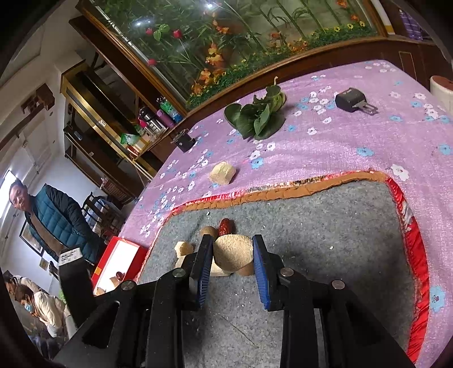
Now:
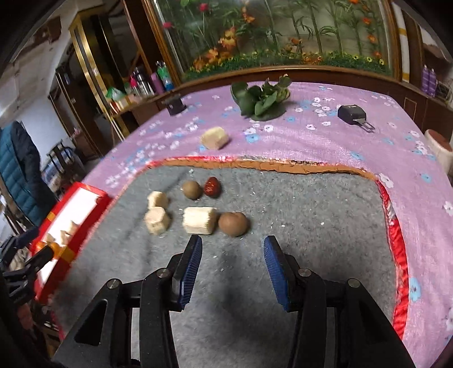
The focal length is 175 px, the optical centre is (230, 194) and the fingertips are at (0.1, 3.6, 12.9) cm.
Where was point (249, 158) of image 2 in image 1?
[255, 189]
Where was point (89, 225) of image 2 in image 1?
[134, 275]
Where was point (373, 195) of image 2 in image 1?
[385, 201]
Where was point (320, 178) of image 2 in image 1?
[326, 195]
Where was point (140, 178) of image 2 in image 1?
[167, 226]
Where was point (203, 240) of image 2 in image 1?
[225, 280]
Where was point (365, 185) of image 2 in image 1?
[374, 191]
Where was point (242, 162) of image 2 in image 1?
[249, 196]
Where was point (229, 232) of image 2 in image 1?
[246, 271]
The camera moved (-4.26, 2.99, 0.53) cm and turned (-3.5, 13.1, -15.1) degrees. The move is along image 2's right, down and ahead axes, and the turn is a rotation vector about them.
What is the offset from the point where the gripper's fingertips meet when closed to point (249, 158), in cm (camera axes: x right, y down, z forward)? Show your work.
Same point in image 1: (255, 189)
Lens distortion: small
With the camera's turn undone = (255, 189) rotated by (3.5, -13.1, 15.1) degrees = (217, 180)
Disparity in x = 217 − 249 = -32 px
Pixels from centre = 217 − 230 = -13 px
Depth = (focal length × move right − pixels from centre × move ahead) / disparity = (175 × (-4.26) − (-13) × 0.53) / (-32) = (-745.5 − (-6.89)) / (-32) = -738.61 / (-32) = 23.1 cm
Right of the camera = (x − centre x) × depth / focal length = (249 − 230) × 23.1 / 175 = 2.5 cm
Down from the camera = (y − centre y) × depth / focal length = (158 − 194) × 23.1 / 175 = -4.8 cm
From the fingertips = (right, down, depth) − fingertips = (2.5, -4.8, 23.1) − (0.1, 3.6, 12.9) = (2.4, -8.4, 10.2) cm
If I closed now, would that point be between the fingertips? no
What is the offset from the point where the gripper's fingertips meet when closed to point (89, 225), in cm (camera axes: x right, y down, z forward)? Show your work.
Same point in image 1: (134, 275)
Lens distortion: too large to triangulate
Estimated depth ≈ 22.3 cm
Right of the camera ≈ -24.2 cm
Down from the camera ≈ 5.2 cm
From the fingertips = (right, down, depth) − fingertips = (-24.2, 5.2, 22.3) − (0.1, 3.6, 12.9) = (-24.3, 1.6, 9.4) cm
If I closed now, would that point be between the fingertips? no
